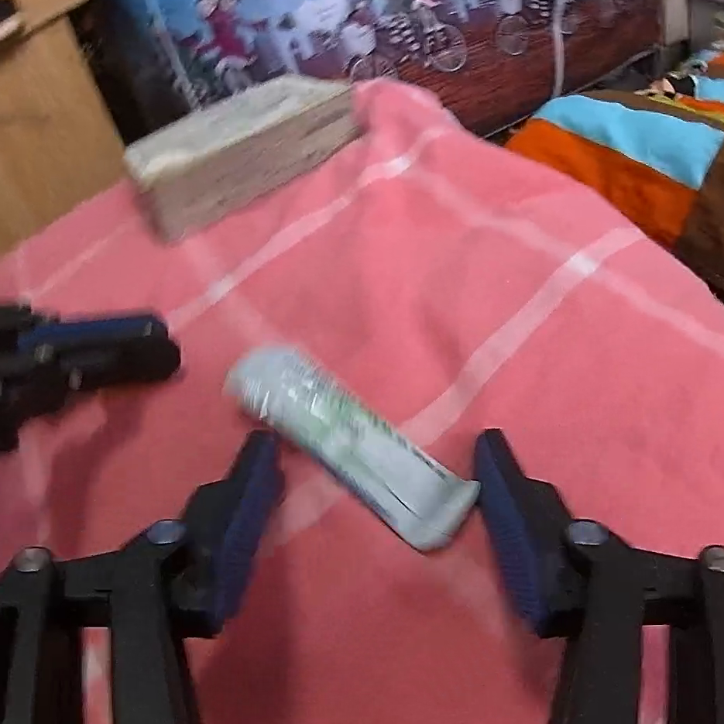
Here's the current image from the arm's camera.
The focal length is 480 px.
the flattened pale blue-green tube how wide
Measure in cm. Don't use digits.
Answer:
Two centimetres.
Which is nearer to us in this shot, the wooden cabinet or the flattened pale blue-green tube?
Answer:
The flattened pale blue-green tube.
